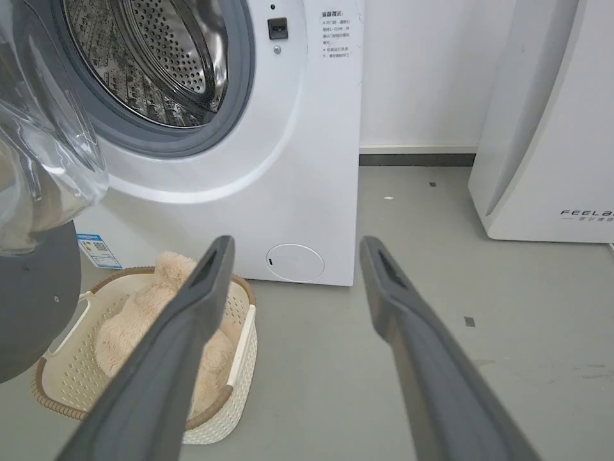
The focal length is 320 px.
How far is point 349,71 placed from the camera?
362mm

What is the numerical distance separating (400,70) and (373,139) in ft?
0.650

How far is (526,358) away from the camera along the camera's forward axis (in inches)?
21.01

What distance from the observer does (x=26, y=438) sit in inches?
18.70

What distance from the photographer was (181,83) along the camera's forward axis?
765 millimetres

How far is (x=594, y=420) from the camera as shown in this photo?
1.489 ft

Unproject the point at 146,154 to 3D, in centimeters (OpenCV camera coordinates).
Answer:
(-26.5, -12.6, 50.2)

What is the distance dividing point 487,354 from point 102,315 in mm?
659

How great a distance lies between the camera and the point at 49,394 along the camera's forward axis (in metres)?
0.388

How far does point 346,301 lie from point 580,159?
48.3 centimetres

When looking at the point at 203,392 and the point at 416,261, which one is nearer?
the point at 203,392

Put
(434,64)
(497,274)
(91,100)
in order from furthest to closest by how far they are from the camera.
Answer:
(434,64), (497,274), (91,100)

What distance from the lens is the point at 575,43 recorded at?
0.437 metres

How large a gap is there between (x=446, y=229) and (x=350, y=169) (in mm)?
436

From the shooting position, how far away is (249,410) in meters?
0.495

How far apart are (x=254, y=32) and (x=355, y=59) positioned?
0.125 metres

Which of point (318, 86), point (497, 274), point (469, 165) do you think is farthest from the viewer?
point (469, 165)

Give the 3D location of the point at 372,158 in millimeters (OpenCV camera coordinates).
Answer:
(202, -225, 981)

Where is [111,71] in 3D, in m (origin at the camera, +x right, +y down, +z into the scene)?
(-0.360, -0.294, 0.548)

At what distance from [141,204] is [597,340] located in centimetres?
83.1

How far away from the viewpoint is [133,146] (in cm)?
49.3

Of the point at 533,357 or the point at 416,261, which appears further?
the point at 416,261
